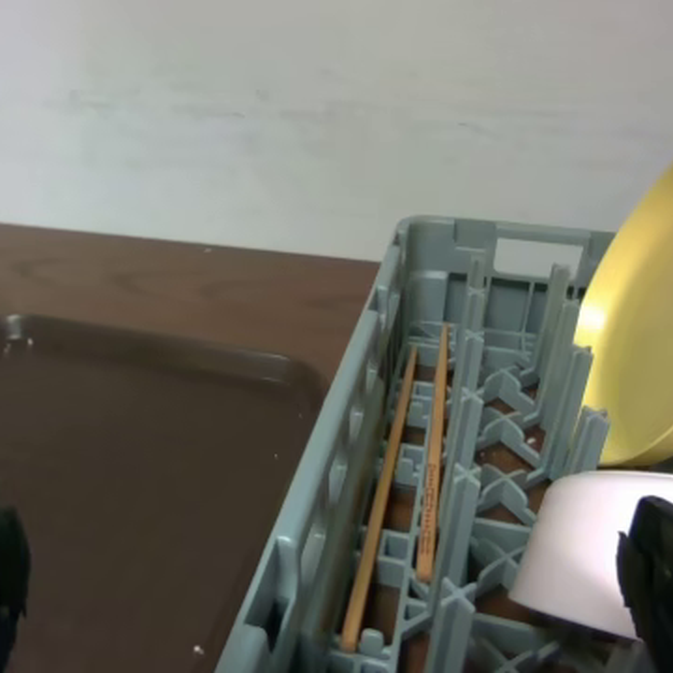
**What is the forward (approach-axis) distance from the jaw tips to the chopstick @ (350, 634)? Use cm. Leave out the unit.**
10.3

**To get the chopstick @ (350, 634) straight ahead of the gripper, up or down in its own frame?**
down

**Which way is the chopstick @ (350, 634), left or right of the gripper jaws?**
right

